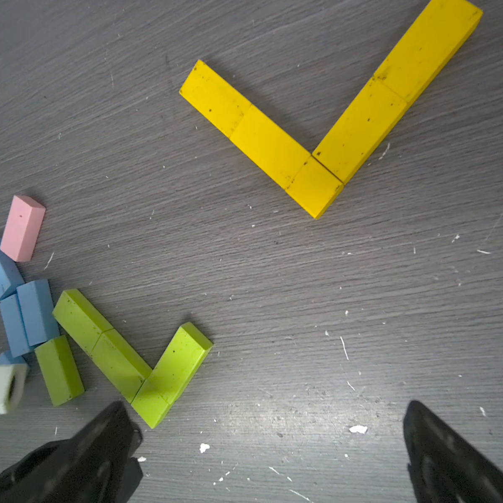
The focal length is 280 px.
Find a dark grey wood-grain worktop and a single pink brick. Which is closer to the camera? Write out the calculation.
Dark grey wood-grain worktop: at (493, 305), depth ≈ 18.0 cm
Single pink brick: at (23, 229), depth ≈ 30.0 cm
Depths: 18.0 < 30.0
Answer: dark grey wood-grain worktop
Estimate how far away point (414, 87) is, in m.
0.180
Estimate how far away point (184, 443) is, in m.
0.260
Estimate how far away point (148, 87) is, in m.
0.262
